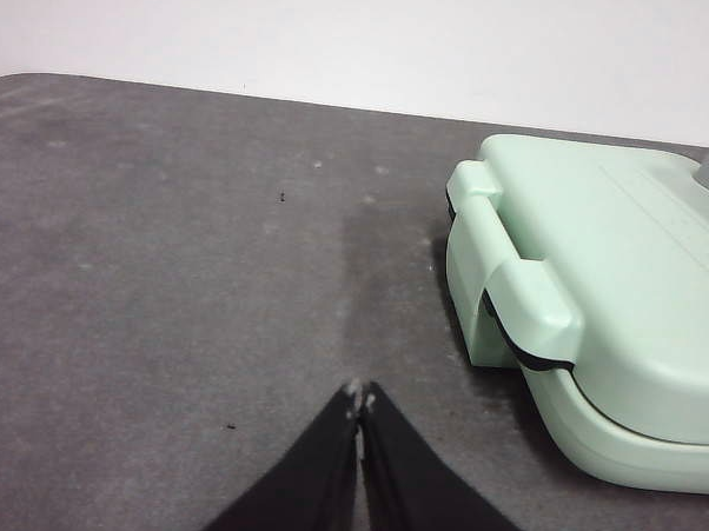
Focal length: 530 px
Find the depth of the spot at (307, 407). It's 10.4 in away.
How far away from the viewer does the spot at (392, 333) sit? About 12.6 in.
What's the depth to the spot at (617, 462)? 8.2 in.
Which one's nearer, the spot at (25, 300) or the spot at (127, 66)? Going with the spot at (25, 300).
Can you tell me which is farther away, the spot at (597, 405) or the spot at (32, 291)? The spot at (32, 291) is the more distant one.
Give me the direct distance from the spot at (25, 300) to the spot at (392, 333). It comes to 8.3 in.
